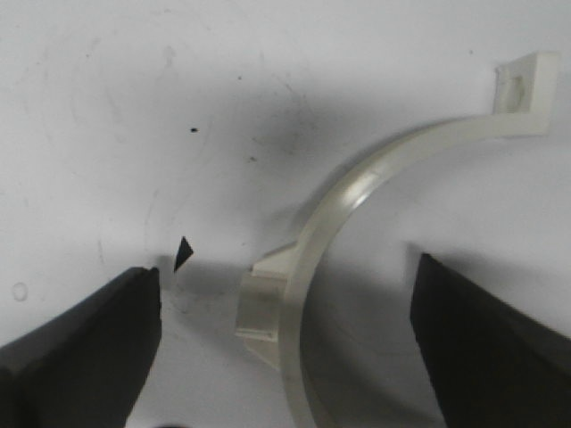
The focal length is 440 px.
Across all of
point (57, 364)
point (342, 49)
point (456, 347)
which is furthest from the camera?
point (342, 49)

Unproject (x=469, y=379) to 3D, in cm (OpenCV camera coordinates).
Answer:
(3.7, 3.7, 8.9)

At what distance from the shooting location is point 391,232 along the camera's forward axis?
0.433ft

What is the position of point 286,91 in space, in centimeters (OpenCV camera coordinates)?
(0.0, -3.0, 12.9)

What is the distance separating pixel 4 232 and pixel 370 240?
0.361 feet

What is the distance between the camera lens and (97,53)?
0.128m

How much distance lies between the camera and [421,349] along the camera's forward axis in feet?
0.369

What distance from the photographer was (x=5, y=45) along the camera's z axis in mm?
128

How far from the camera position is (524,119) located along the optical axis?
0.379ft

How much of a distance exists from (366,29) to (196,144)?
60mm

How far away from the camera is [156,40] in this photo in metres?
0.128

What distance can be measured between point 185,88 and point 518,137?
0.099m

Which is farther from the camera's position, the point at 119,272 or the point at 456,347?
the point at 119,272

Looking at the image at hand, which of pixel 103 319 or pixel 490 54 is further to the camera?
pixel 490 54

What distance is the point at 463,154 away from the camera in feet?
0.428

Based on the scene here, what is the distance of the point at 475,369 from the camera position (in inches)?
3.43

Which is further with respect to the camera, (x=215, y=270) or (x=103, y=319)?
(x=215, y=270)

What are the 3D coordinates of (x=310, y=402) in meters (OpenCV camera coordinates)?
(0.007, 0.059, 0.124)

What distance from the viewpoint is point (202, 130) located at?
0.130 meters

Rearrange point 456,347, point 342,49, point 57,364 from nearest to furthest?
point 57,364, point 456,347, point 342,49

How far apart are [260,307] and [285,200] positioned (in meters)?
0.032

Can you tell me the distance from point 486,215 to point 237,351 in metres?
0.086

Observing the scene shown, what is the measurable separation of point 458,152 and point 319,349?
0.073m
